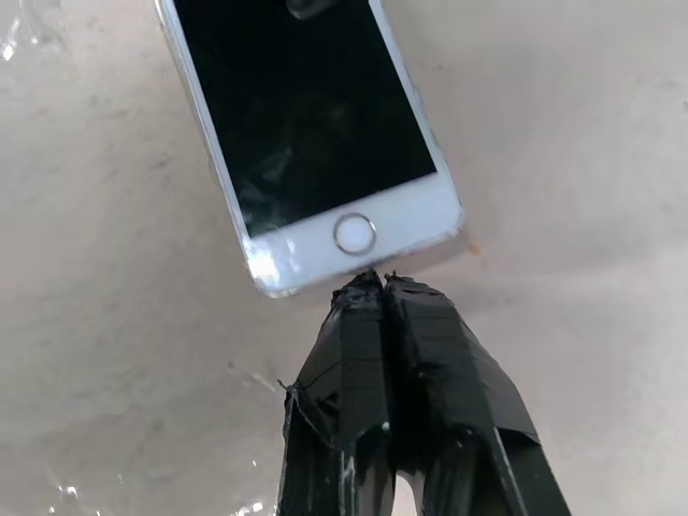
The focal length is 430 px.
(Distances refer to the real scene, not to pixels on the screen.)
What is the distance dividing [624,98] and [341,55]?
0.283ft

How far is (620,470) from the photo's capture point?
0.122 metres

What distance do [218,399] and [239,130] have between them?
7.4 centimetres

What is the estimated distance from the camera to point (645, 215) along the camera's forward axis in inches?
4.82

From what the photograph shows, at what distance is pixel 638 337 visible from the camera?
121 mm

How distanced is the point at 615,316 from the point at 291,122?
0.106 metres

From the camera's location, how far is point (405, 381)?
0.066 metres

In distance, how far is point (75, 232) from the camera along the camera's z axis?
4.84 inches

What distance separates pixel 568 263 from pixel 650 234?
1.01 inches

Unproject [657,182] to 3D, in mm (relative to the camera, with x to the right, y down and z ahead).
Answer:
(93, -22, 123)

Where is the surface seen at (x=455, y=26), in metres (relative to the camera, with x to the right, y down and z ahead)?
(0.034, -0.069, 0.125)

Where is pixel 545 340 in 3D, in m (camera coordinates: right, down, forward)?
(0.059, 0.024, 0.122)

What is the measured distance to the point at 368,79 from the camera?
11.2 cm

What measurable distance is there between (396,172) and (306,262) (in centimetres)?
3.3

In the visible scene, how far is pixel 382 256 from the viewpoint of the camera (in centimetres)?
11.1

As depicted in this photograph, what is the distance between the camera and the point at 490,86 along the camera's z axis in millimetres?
125

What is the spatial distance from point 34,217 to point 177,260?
0.045 m

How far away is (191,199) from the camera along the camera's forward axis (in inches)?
4.78
